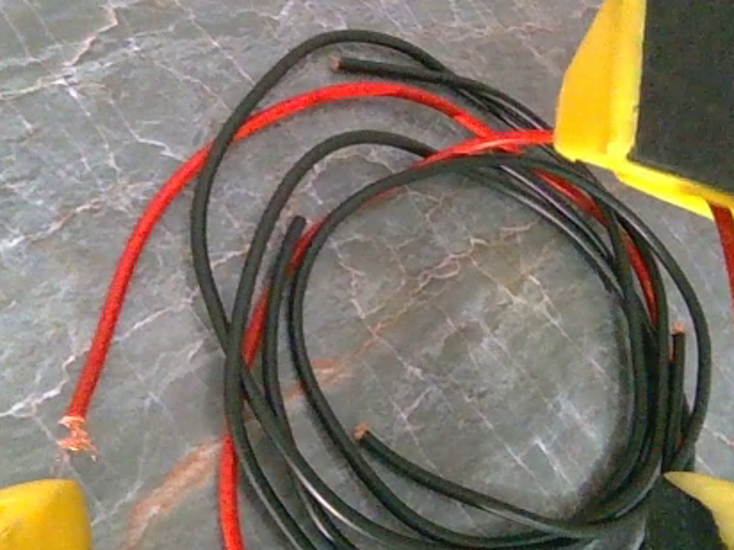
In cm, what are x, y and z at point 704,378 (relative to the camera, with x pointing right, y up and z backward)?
(8.9, -2.7, -18.6)

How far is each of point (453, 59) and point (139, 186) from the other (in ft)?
0.312

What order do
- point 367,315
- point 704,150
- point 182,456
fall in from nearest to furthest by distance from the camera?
point 704,150
point 182,456
point 367,315

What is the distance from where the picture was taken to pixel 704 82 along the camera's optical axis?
101mm

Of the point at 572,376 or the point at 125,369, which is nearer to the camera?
the point at 125,369

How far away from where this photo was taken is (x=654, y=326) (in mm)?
187

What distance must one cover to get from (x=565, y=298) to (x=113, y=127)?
0.119 metres

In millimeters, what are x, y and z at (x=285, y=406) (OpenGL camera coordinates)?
(-17, -28, -147)

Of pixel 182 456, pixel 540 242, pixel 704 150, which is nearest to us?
pixel 704 150

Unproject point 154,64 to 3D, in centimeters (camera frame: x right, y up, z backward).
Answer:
(-4.9, 4.8, -15.8)

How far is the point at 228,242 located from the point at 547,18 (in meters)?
0.128

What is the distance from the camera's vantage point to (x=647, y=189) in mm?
132

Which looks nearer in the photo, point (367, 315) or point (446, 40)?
point (367, 315)

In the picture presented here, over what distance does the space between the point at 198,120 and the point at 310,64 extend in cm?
3.4

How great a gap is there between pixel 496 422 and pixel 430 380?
19 millimetres

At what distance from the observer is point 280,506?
5.38 inches

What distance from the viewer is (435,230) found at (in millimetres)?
175

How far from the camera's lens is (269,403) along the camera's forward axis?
0.144 metres

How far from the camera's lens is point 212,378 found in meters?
0.143

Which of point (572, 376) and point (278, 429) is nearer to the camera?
point (278, 429)

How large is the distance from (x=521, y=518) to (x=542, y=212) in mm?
79

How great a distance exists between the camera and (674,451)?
0.175m

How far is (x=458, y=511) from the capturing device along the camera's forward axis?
0.508 feet
